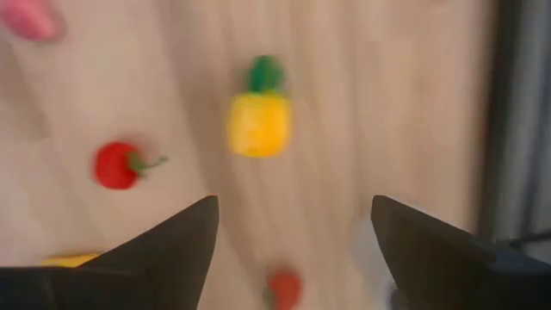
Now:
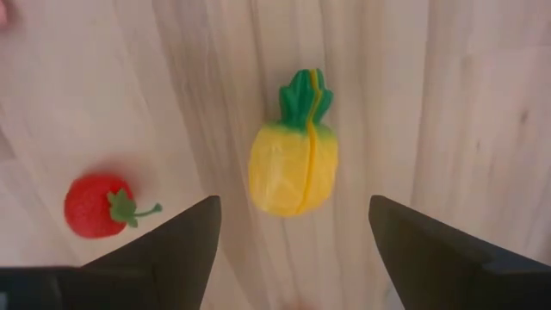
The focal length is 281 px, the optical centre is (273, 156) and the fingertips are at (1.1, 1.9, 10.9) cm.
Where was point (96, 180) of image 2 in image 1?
[116, 146]
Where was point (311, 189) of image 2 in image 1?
[273, 131]
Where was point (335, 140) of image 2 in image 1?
[288, 102]
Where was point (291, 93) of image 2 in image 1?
[254, 72]
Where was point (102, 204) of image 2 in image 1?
[121, 163]
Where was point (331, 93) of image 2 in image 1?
[281, 69]
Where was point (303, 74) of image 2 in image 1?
[262, 60]
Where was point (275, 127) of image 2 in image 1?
[245, 92]
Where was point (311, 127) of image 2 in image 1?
[269, 89]
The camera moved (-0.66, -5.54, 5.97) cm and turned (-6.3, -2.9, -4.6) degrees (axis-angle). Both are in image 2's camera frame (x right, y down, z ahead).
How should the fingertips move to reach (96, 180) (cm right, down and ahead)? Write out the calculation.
Same point in image 1: (116, 146)
Lens distortion: small
Without the rotation = (116, 146) rotated by (6.3, 2.9, 4.6) degrees = (135, 104)
Disparity in y = 104 - 180 = -76 px
Pixels from centre = 104 - 156 = -52 px
Depth = (focal length * move down - pixels from centre * move ahead) / disparity = (281 * (-5.54) - (-52) * 5.97) / (-76) = (-1556.74 - (-310.44)) / (-76) = -1246.3 / (-76) = 16.4 cm
Right of the camera = (x - centre x) * depth / focal length = (96 - 273) * 16.4 / 281 = -10.3 cm
Down from the camera = (y - centre y) * depth / focal length = (180 - 156) * 16.4 / 281 = 1.4 cm
From the fingertips = (right, down, depth) - fingertips = (-10.3, 1.4, 16.4) - (1.1, 1.9, 10.9) = (-11.4, -0.5, 5.5) cm
Between the fingers? no
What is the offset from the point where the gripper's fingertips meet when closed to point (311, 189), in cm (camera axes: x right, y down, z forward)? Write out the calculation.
Same point in image 1: (273, 131)
Lens distortion: small
Without the rotation = (273, 131) rotated by (6.3, 2.9, 4.6) degrees = (291, 100)
Disparity in y = 100 - 189 = -89 px
Pixels from centre = 100 - 156 = -56 px
Depth = (focal length * move down - pixels from centre * move ahead) / disparity = (281 * (-5.54) - (-56) * 5.97) / (-89) = (-1556.74 - (-334.32)) / (-89) = -1222.42 / (-89) = 13.7 cm
Right of the camera = (x - centre x) * depth / focal length = (311 - 273) * 13.7 / 281 = 1.9 cm
Down from the camera = (y - centre y) * depth / focal length = (189 - 156) * 13.7 / 281 = 1.6 cm
From the fingertips = (right, down, depth) - fingertips = (1.9, 1.6, 13.7) - (1.1, 1.9, 10.9) = (0.8, -0.3, 2.8) cm
Between the fingers? no
